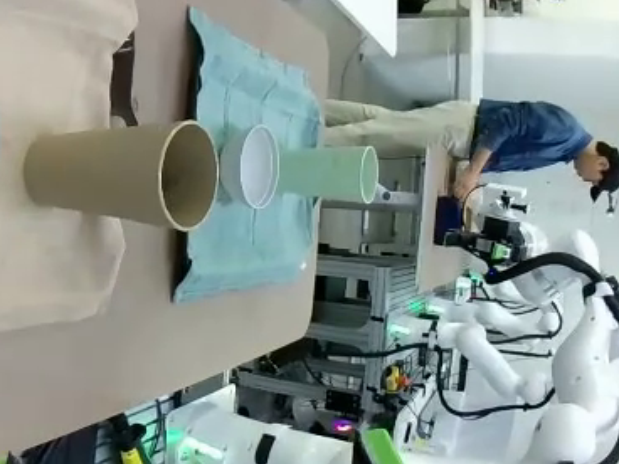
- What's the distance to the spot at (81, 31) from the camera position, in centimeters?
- 54cm.
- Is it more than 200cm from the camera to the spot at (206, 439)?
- No.
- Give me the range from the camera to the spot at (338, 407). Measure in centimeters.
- 261cm.
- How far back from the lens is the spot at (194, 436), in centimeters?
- 103cm.
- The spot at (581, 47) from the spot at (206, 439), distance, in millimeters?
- 3762mm.
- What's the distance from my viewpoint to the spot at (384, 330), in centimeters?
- 243cm.
